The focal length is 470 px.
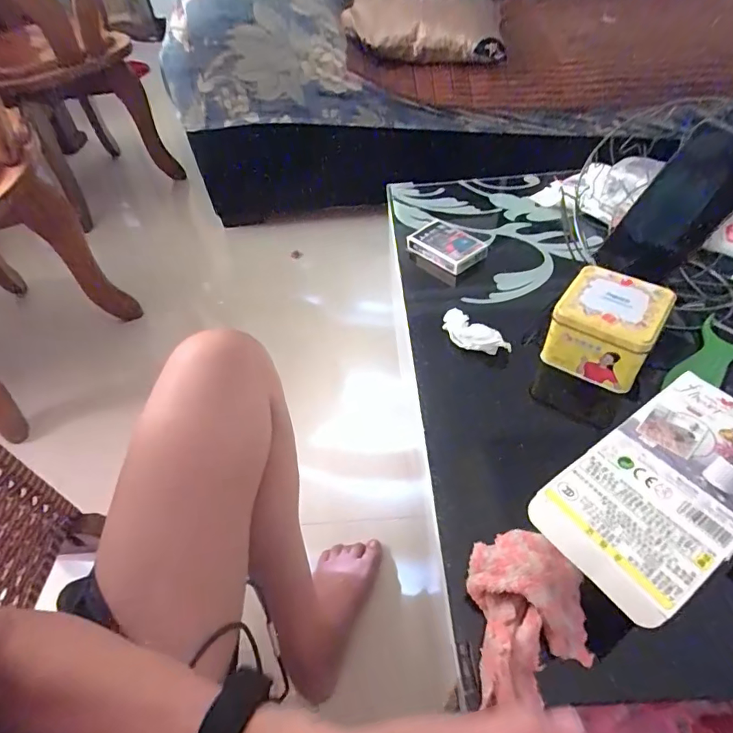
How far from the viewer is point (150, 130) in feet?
4.16

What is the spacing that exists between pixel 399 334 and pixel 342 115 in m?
0.51

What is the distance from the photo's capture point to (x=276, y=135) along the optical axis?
43.93 inches

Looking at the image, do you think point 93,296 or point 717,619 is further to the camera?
point 93,296

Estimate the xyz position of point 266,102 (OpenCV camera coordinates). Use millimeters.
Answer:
(-224, -590, 1043)

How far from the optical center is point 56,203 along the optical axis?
0.84 metres

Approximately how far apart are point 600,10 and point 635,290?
46.89 inches

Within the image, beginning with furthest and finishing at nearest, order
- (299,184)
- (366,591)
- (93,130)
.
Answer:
(93,130)
(299,184)
(366,591)

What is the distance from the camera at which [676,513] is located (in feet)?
1.03

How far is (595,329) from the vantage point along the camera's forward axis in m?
0.43

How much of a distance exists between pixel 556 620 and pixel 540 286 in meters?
0.38

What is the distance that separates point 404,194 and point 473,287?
0.24 metres

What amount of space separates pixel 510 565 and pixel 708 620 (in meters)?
0.16

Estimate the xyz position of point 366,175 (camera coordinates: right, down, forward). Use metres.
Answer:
(-0.001, -0.508, 1.241)

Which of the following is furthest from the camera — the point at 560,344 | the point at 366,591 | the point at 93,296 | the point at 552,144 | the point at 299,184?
the point at 299,184

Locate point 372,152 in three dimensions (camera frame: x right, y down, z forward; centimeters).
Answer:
(1.4, -53.8, 117.0)

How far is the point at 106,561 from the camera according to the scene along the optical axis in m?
0.41

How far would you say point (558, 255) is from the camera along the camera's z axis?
611 millimetres

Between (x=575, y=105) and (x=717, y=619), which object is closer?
(x=717, y=619)

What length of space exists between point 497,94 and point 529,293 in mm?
703

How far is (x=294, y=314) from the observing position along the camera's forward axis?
3.817ft

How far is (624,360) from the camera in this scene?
0.44 metres

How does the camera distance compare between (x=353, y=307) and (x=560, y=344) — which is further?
(x=353, y=307)
